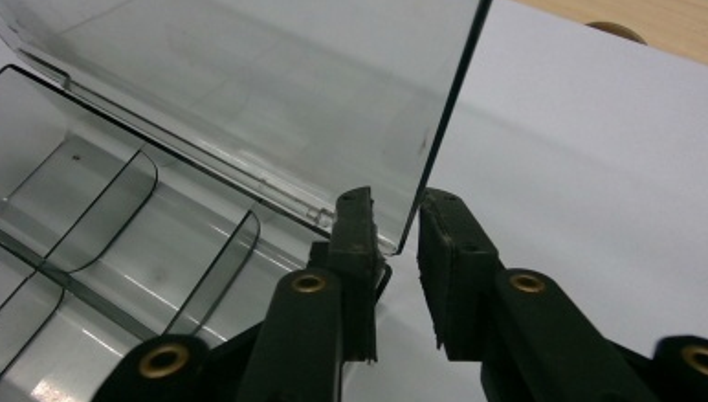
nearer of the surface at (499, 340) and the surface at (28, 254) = the surface at (499, 340)
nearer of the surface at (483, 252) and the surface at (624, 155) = the surface at (483, 252)
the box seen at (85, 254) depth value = 0.18 meters
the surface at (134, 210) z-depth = 0.19 meters
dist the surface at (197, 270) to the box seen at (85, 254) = 0.05 meters
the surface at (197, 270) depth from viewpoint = 0.18 meters
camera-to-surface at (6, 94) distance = 0.17 meters
